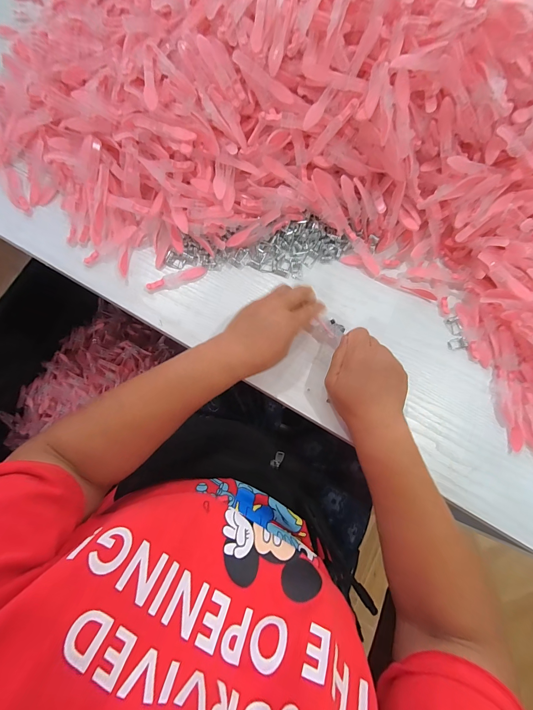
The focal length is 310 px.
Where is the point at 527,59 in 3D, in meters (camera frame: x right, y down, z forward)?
(0.287, -0.325, 0.339)

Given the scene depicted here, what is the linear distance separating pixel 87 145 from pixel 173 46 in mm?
152

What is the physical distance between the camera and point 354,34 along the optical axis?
1.153 ft

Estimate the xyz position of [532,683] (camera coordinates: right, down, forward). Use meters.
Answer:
(0.948, 1.171, 1.097)

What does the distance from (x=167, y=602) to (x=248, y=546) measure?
0.077 meters

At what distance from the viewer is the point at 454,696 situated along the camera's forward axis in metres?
0.213

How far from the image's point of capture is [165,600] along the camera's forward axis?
0.225m

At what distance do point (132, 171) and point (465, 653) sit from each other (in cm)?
58.1

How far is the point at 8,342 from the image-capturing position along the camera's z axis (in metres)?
0.708

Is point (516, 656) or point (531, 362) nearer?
point (531, 362)

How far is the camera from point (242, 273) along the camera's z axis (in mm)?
412

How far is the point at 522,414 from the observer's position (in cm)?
37.1

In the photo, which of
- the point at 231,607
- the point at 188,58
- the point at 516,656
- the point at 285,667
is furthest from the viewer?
the point at 516,656

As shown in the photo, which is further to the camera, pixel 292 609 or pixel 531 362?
pixel 531 362

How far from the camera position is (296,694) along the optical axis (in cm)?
19.1

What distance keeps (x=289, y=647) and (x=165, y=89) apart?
1.806 ft

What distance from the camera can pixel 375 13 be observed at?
0.324 metres

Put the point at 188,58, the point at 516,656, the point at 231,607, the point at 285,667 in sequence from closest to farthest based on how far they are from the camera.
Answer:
the point at 285,667, the point at 231,607, the point at 188,58, the point at 516,656

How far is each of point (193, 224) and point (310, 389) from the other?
0.252 meters

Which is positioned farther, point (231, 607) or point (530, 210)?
point (530, 210)

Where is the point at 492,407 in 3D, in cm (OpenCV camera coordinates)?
(28.2, 6.5, 38.4)

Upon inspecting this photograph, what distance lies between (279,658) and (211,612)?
57 mm

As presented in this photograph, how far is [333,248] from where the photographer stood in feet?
1.366
